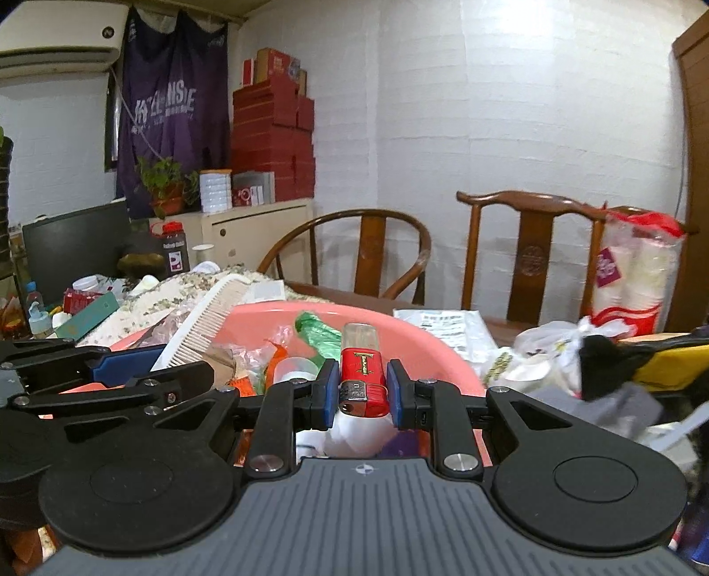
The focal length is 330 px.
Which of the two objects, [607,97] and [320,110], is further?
[320,110]

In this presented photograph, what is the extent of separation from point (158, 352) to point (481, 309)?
136.7cm

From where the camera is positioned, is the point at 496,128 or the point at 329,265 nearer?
the point at 496,128

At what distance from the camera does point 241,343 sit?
0.372 m

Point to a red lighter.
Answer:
[361, 377]

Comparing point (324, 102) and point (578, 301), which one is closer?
point (578, 301)

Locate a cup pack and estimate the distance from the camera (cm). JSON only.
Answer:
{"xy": [634, 275], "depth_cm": 36.8}

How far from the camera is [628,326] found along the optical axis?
0.366 m

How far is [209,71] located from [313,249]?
3.952ft

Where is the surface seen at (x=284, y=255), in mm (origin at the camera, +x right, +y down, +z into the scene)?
(-344, -130, 1396)

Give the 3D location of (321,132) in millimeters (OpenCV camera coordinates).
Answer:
(-219, -773, 1539)

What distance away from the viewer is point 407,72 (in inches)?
49.32

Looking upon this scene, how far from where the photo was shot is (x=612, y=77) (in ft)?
2.810

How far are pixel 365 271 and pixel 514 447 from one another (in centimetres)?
141.6

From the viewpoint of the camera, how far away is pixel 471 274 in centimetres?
100.9

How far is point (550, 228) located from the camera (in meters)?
0.870

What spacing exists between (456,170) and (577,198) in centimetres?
52.2

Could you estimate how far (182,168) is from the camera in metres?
1.356

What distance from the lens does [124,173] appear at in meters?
1.199
